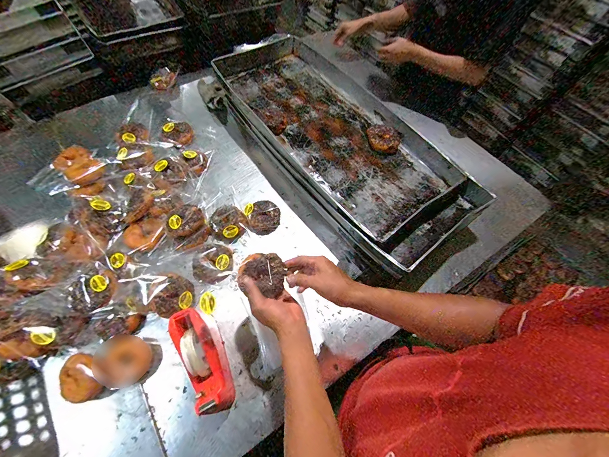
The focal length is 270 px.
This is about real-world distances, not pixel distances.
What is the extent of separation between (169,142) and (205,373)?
2.375 ft

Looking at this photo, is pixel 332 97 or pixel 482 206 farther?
pixel 332 97

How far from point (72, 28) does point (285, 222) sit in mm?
1264

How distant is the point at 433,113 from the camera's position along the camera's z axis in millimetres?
1135

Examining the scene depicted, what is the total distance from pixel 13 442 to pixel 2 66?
4.344 ft

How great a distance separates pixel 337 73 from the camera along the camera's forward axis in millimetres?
1051

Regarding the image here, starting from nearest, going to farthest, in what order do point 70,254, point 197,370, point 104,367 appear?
point 197,370 → point 104,367 → point 70,254

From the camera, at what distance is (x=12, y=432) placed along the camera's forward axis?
54.0 cm

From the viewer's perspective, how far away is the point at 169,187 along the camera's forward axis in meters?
0.77

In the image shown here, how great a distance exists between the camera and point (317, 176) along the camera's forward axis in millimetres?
763

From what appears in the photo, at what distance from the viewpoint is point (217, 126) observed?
0.97m

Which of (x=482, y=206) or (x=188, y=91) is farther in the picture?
(x=188, y=91)

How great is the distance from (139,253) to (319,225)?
496 millimetres

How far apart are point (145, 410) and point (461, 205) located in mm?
930

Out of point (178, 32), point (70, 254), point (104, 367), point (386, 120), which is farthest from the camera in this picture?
point (178, 32)

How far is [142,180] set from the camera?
2.592ft

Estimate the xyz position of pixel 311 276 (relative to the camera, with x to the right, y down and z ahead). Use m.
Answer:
(0.013, 0.084, 0.466)

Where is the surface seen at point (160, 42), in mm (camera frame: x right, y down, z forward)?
(-652, -844, 1202)

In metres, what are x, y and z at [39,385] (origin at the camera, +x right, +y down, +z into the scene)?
(-0.579, 0.342, 0.579)

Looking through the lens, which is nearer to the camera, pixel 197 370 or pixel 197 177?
pixel 197 370

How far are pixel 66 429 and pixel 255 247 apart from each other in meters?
0.55

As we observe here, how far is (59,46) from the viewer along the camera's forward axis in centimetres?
111.0

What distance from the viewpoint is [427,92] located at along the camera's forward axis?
1.08 metres
